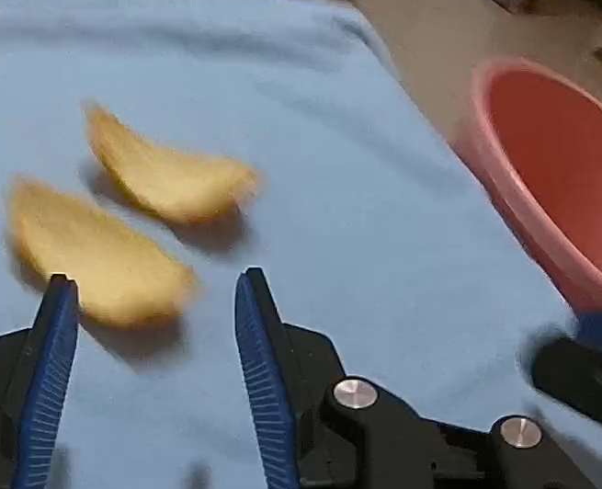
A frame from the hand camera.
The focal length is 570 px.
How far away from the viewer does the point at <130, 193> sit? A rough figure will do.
around 210 mm
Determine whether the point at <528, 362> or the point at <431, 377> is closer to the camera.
the point at <528, 362>
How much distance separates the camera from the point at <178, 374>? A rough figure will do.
around 184 mm
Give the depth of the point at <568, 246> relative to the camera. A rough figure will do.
around 262 mm
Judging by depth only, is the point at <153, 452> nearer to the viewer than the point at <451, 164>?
yes
